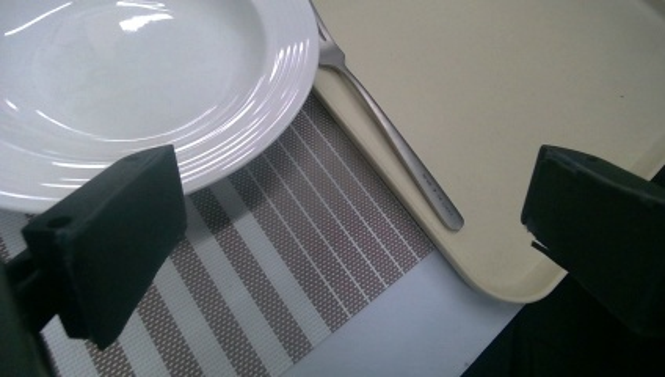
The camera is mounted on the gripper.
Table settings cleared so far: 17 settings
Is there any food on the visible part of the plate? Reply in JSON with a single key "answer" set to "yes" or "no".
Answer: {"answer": "no"}
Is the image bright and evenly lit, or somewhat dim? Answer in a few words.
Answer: Somewhat dim
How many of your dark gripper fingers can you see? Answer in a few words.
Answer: Two gripper fingers
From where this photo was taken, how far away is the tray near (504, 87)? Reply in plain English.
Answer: Estimated at 0.260 m.
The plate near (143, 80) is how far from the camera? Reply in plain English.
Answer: Looks like 0.198 m.
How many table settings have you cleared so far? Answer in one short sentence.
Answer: I have cleared 17 table settings so far.
